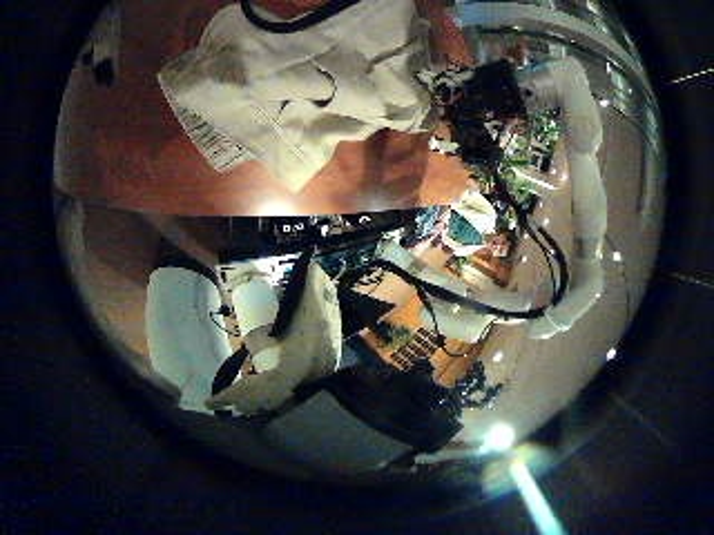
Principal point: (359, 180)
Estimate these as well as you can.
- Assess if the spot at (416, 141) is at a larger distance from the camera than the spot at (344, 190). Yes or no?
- Yes
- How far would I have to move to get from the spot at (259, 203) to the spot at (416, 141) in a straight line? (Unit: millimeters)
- 361 mm
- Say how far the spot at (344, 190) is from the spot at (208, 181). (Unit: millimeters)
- 214 mm
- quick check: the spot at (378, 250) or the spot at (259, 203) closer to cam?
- The spot at (259, 203)
